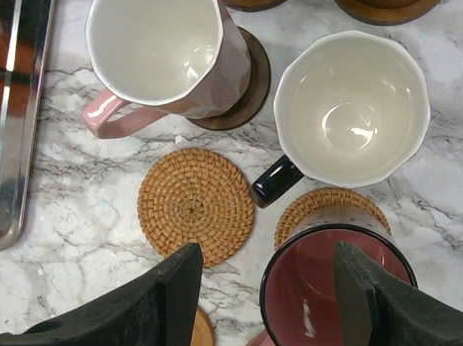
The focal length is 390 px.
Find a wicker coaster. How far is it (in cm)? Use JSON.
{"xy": [194, 198], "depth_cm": 34.6}
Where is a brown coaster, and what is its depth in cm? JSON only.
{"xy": [373, 8], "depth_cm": 30.6}
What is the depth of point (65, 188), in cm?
36.8
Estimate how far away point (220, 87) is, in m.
0.249
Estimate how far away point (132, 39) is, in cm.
25.0
